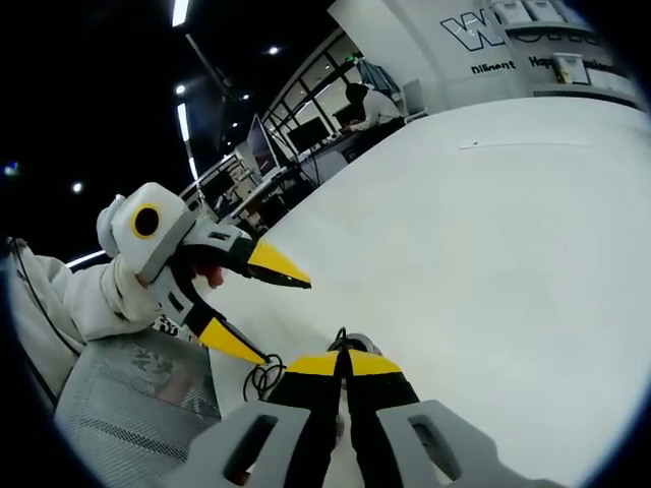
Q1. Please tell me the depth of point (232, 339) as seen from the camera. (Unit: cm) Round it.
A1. 13 cm

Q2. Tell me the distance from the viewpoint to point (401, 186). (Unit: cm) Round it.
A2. 35 cm

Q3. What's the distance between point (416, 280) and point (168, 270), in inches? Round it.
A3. 9 in

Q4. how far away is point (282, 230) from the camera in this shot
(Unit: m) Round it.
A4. 0.54 m

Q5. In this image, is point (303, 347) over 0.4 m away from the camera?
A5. No

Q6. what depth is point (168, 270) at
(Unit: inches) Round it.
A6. 6 in

